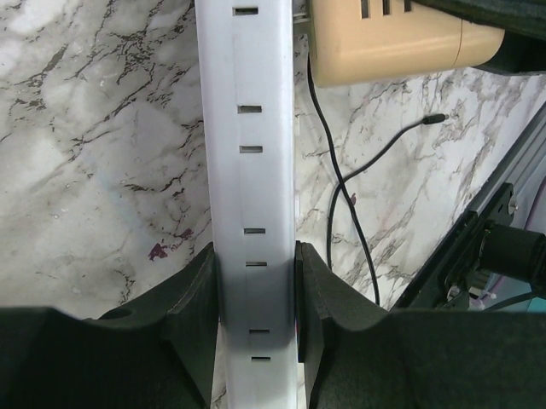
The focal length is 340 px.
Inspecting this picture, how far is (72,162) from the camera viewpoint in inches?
5.45

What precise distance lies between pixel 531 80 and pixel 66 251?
1.874ft

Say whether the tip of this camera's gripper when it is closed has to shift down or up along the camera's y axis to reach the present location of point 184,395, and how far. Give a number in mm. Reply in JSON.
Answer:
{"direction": "down", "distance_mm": 28}

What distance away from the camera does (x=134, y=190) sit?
6.16 inches

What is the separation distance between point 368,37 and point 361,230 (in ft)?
0.595

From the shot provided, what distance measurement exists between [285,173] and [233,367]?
81 mm

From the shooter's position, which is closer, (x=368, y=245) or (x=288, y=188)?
(x=288, y=188)

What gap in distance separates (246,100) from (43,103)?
0.084 meters

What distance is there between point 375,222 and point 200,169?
170 millimetres

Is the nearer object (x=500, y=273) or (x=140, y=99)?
(x=140, y=99)

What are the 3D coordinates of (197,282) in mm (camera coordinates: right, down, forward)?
(-23, 22, 98)

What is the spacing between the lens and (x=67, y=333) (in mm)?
42

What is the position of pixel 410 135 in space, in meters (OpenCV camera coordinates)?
(0.119, -0.064, 0.294)

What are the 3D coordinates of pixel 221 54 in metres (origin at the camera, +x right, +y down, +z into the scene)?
(-0.017, -0.048, 0.104)

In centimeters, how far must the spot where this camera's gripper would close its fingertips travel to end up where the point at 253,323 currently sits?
3.3

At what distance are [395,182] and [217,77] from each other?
22.5 cm

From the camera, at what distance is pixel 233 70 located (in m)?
0.105

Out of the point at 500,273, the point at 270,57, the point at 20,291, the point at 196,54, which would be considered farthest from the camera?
the point at 500,273

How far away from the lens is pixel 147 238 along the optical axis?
165 mm

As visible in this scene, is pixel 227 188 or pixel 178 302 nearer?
pixel 178 302

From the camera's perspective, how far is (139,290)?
16.7cm

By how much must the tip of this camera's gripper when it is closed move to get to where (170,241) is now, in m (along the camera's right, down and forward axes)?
(-0.048, -0.002, 0.024)

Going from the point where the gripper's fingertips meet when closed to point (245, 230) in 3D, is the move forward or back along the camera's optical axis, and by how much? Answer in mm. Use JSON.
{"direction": "back", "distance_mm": 30}

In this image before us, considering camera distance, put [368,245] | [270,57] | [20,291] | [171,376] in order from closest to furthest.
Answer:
[171,376], [270,57], [20,291], [368,245]

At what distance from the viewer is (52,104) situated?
0.130 metres

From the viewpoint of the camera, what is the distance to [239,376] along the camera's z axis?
0.134m

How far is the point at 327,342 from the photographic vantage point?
0.064 meters
